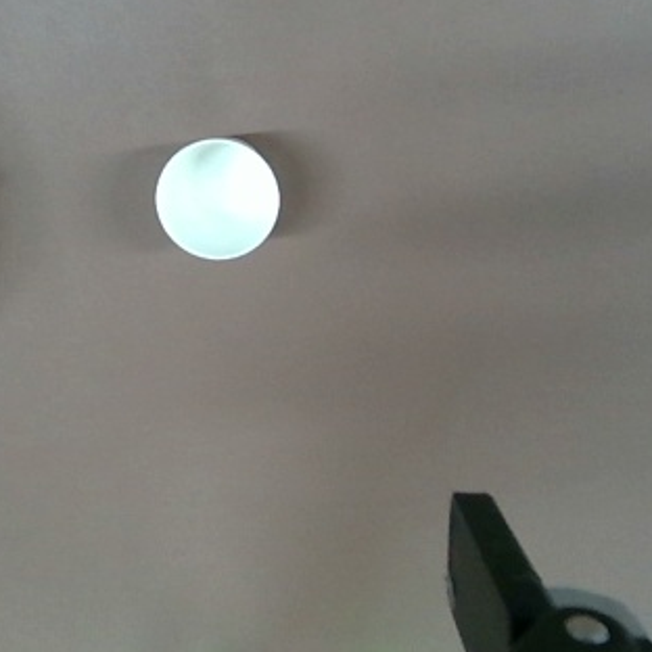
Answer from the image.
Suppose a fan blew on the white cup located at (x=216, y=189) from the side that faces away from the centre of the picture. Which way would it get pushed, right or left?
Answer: Right
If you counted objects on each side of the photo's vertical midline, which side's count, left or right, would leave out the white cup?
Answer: Right
